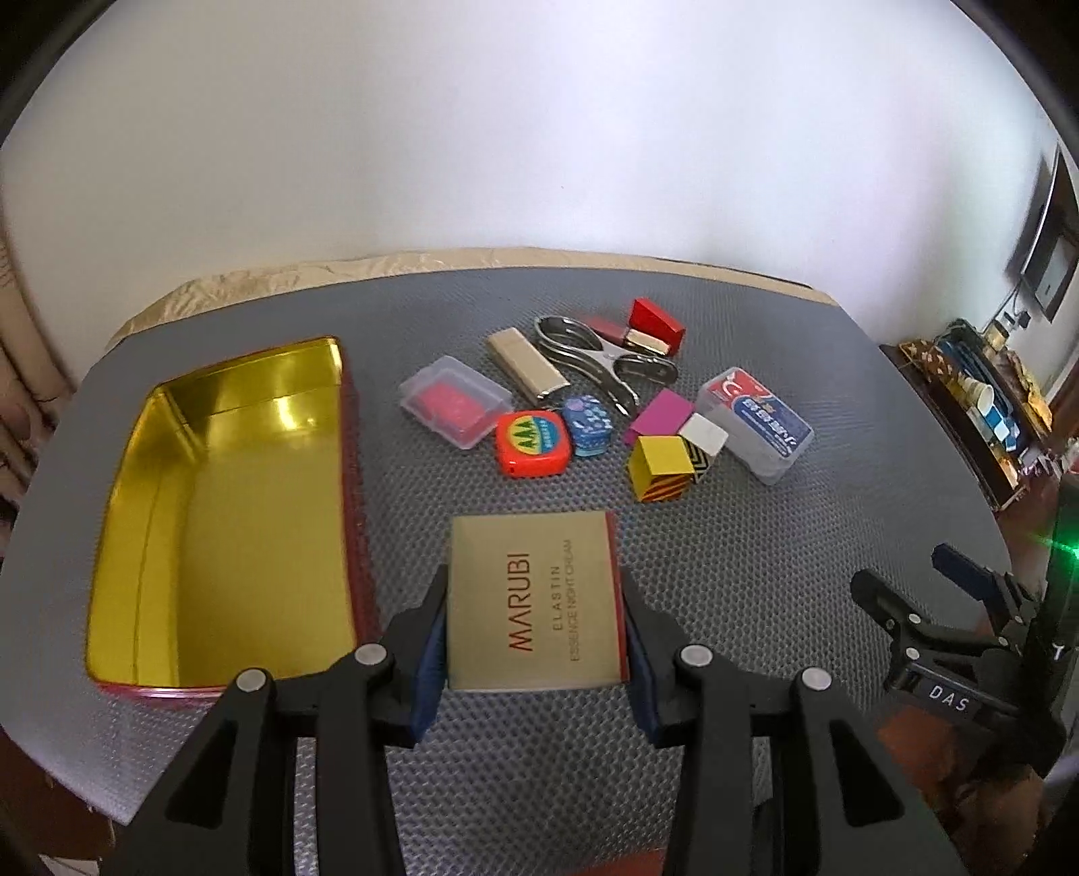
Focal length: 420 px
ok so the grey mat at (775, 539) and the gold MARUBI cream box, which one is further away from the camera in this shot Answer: grey mat
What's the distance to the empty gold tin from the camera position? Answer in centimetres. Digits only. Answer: 23.6
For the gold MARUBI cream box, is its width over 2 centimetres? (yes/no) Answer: yes
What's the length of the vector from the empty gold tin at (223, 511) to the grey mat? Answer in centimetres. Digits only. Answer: 40.1
